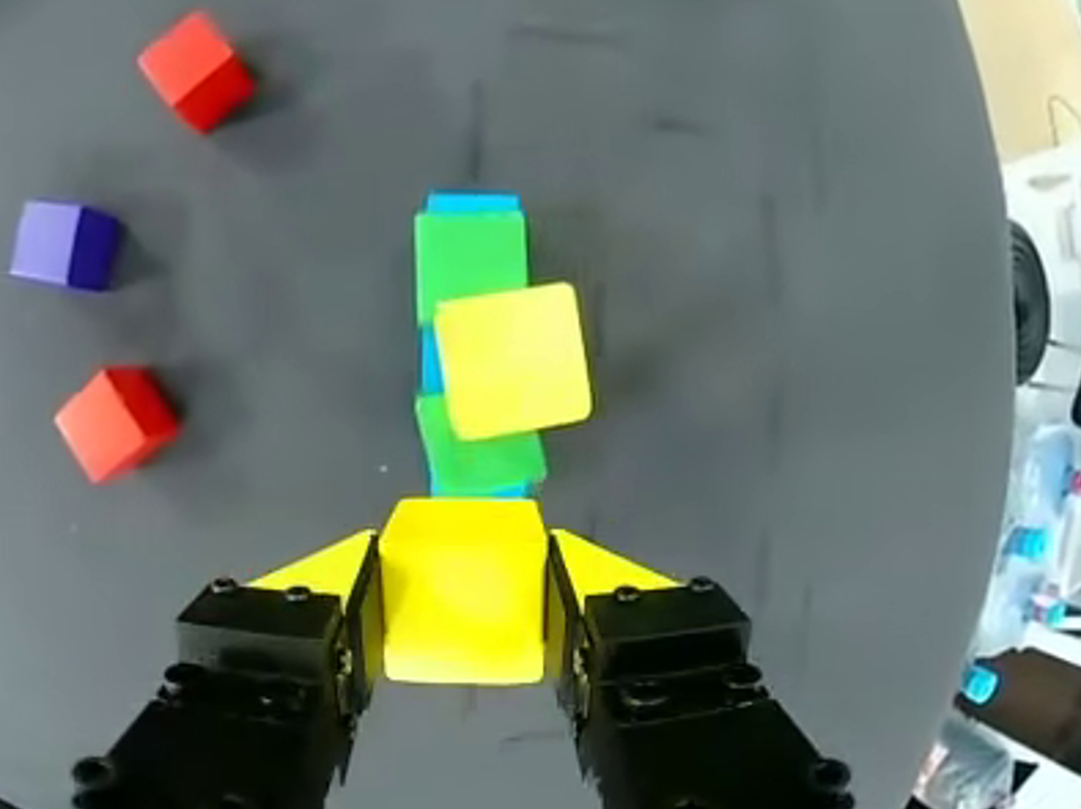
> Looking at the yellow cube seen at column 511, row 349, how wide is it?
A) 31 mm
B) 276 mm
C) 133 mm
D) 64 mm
A
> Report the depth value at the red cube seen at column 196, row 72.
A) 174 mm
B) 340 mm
A
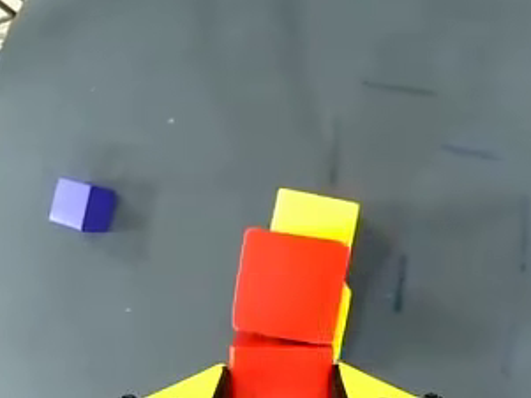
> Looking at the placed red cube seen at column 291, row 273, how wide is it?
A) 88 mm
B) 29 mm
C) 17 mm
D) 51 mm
B
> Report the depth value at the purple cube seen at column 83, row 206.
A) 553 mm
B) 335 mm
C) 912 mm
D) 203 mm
D
